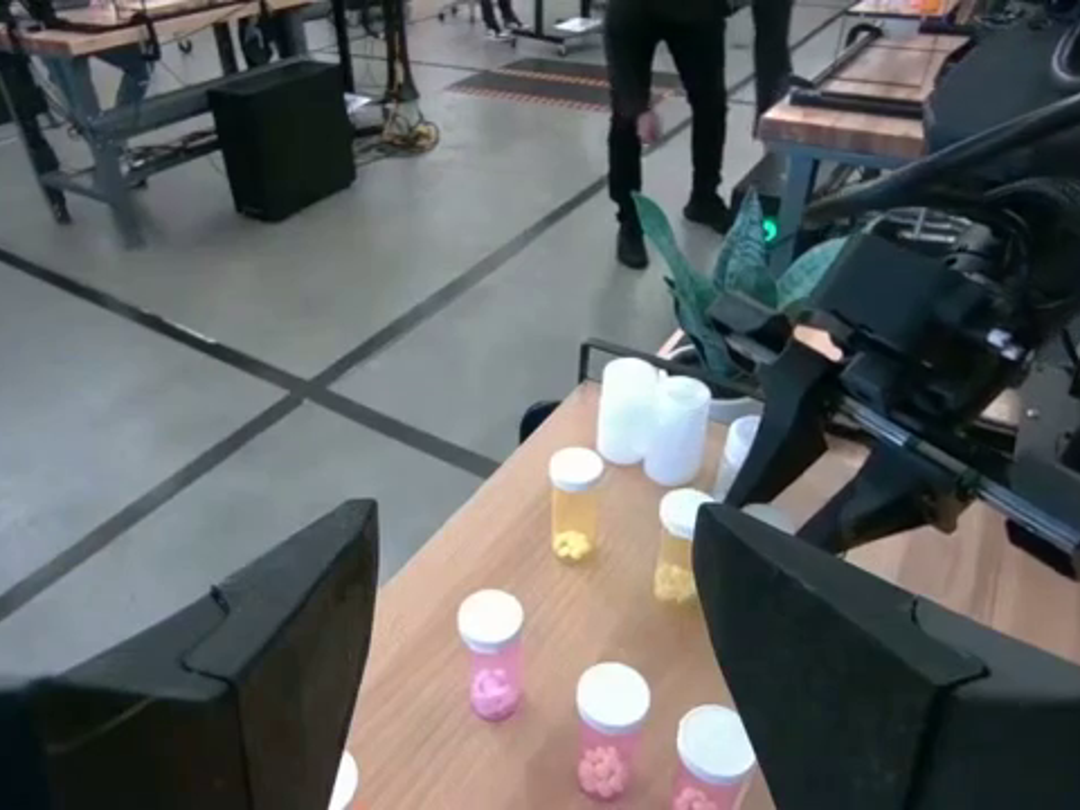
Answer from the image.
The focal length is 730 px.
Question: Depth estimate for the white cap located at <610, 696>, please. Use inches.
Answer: 10.5 in

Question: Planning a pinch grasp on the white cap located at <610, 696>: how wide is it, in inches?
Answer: 1.0 in

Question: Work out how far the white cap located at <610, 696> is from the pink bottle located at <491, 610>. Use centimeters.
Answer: 5.9 cm

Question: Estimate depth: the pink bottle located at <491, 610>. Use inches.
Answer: 11.8 in

